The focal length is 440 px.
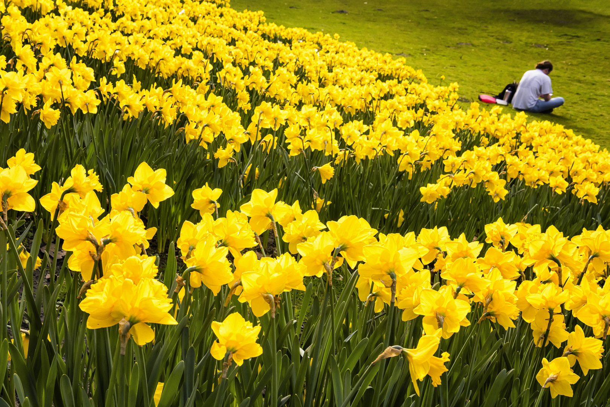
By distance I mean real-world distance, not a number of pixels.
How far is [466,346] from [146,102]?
2.37m

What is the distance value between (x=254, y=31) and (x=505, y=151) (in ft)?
26.0

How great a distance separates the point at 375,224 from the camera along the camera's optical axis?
2908 millimetres

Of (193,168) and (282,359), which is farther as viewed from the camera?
(193,168)

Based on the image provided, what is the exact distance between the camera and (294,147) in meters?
2.95

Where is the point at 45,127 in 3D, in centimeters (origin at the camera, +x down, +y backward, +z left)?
(-45, -261, 153)

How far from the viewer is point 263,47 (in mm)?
7602

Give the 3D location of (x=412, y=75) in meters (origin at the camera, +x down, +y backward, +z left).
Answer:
(-2.66, -9.20, -2.24)

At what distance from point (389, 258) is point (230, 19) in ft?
34.7

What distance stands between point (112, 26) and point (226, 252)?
5.54m

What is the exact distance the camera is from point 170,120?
2.78 m

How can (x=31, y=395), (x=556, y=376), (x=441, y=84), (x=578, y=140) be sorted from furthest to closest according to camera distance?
(x=441, y=84) > (x=578, y=140) > (x=556, y=376) > (x=31, y=395)

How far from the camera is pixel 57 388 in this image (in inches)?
40.9

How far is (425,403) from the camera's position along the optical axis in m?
1.25

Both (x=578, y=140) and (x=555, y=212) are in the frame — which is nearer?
(x=555, y=212)

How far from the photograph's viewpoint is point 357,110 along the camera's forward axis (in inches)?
219

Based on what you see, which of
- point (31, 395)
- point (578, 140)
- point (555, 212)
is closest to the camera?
point (31, 395)

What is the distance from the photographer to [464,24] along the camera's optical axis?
84.0 feet

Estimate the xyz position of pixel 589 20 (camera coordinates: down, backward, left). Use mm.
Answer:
(-11679, -28188, -18150)

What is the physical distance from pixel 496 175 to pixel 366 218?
1150mm

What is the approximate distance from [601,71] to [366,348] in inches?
849

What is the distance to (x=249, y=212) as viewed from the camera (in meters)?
1.35
